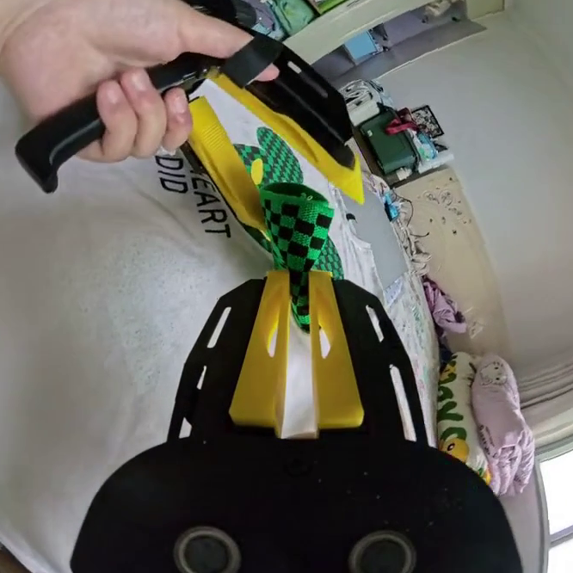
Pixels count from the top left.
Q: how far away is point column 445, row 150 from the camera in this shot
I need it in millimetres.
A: 1985 millimetres.
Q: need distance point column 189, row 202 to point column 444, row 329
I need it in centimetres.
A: 231.3 centimetres.
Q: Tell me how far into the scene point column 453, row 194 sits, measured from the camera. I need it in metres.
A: 2.049 metres.
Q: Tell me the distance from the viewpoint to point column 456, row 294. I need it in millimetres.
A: 2150 millimetres.
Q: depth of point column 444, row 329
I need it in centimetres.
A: 189.9 centimetres.
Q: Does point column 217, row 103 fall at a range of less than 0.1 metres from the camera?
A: No.
